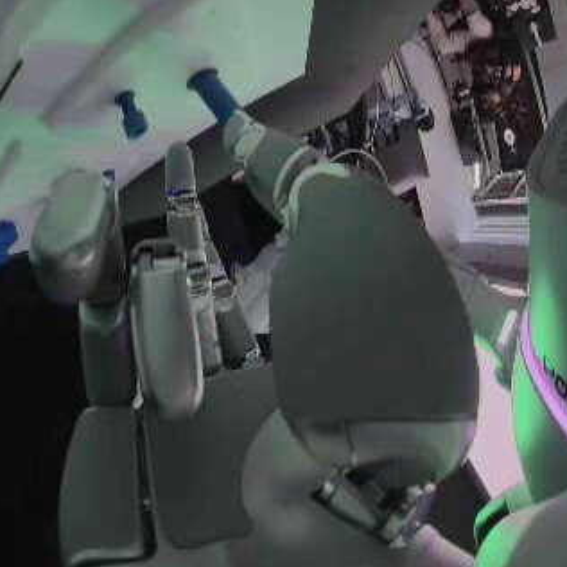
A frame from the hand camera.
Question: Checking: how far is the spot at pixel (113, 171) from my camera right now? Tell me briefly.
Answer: That's 172 mm.

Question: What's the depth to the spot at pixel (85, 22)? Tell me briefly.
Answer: 45 mm from the camera.

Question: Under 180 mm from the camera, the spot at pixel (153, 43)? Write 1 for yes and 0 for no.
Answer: 1

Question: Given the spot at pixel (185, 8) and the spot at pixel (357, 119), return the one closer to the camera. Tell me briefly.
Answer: The spot at pixel (185, 8), by the look of it.

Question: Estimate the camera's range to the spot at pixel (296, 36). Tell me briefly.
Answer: That's 137 mm.

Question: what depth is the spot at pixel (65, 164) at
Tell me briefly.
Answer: About 114 mm from the camera.

